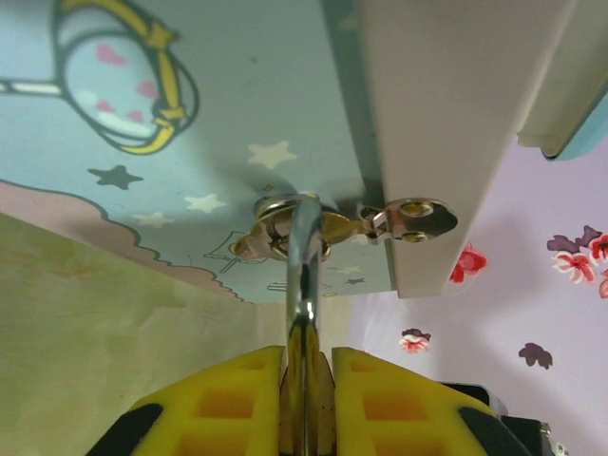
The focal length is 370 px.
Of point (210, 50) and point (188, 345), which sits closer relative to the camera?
point (210, 50)

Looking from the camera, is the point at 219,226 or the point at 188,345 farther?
the point at 188,345

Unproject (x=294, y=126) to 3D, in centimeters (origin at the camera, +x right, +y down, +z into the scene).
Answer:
(-0.1, -1.5, 5.6)

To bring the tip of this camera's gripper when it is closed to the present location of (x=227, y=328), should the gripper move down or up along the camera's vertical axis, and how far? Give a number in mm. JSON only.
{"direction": "down", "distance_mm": 21}

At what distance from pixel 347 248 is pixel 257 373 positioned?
1.71 inches

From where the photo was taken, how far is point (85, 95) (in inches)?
1.98

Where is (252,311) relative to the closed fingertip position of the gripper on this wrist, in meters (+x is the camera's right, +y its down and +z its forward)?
(-0.031, 0.018, 0.119)

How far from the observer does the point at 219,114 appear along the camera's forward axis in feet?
0.178

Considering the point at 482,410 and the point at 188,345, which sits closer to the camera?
the point at 482,410

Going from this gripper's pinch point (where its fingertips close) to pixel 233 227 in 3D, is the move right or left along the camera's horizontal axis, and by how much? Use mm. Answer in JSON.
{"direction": "left", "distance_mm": 17}

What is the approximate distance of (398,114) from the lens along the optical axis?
0.052m

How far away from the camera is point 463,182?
6.5 centimetres

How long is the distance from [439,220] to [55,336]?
99 mm

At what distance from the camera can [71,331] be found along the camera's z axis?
3.95 inches

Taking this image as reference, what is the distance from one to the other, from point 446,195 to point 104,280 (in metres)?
0.098

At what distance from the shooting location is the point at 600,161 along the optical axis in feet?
1.886

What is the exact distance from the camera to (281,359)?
8.3 cm

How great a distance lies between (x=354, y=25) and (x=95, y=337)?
0.109 m

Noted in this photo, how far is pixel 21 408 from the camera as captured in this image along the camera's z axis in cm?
8.9

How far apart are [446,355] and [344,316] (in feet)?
0.606

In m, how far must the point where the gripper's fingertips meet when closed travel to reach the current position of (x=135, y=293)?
0.064

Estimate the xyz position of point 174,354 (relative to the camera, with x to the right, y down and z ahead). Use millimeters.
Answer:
(-51, 50, 146)

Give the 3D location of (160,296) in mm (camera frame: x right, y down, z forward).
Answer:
(-52, 25, 136)

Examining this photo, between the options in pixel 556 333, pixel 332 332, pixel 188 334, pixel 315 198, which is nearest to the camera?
pixel 315 198

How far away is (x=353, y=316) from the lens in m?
0.609

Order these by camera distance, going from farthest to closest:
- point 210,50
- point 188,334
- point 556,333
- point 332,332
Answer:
point 556,333 > point 332,332 > point 188,334 > point 210,50
